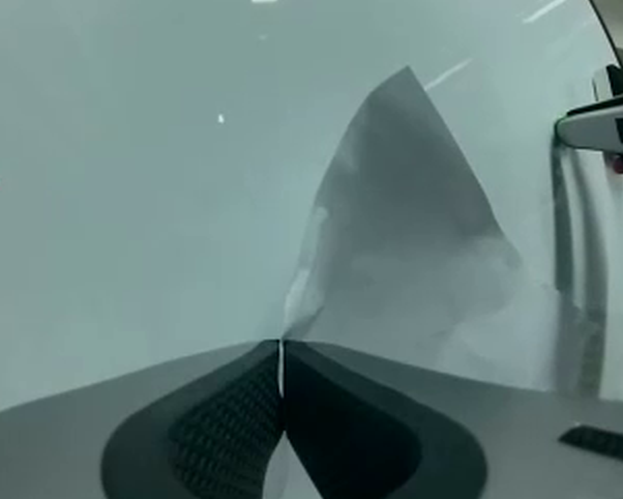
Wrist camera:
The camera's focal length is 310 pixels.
pixel [143, 195] depth (from camera) - 12.1 centimetres
depth at pixel [379, 83] - 16.3 centimetres
further back: pixel [311, 408] or pixel [421, 255] - Pixel [421, 255]
distance from camera to pixel [313, 162] - 14.9 centimetres
pixel [234, 131] z distance from camera - 13.4 centimetres
